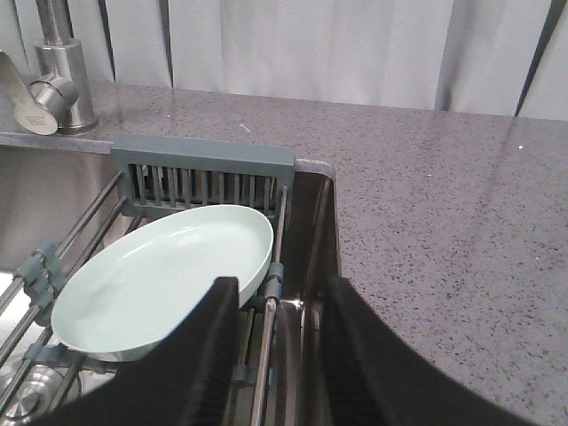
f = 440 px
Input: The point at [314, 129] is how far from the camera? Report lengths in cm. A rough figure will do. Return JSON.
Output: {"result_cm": 55}
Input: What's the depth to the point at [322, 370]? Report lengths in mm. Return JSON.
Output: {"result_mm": 287}
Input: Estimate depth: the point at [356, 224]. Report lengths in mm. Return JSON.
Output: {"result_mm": 379}
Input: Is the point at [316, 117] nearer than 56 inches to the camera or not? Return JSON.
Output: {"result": true}
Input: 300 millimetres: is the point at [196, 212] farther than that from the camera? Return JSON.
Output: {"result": true}
